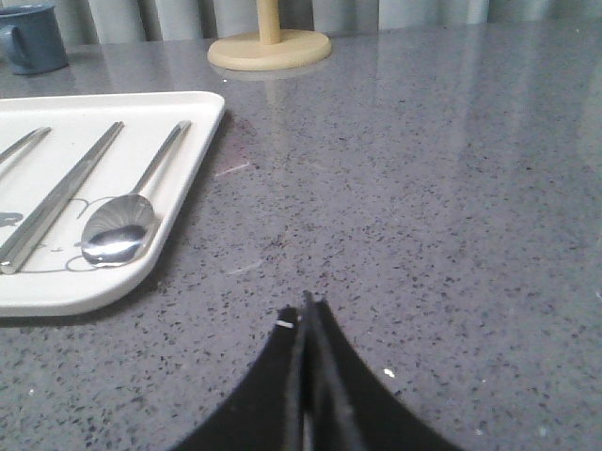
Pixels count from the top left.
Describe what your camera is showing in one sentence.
A speckled grey countertop with a white tray of metal utensils on the left, a round wooden base and a blue-grey cup-like object at the back, and the dark tip of a gripper at the bottom.
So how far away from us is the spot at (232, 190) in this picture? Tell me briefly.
About 11.4 in from the camera.
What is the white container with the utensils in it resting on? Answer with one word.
Countertop
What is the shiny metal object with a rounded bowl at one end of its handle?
A metal spoon
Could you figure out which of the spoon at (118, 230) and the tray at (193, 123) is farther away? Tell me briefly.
the tray
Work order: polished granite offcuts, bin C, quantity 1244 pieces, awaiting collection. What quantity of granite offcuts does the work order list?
The work order lists 1244 pieces.
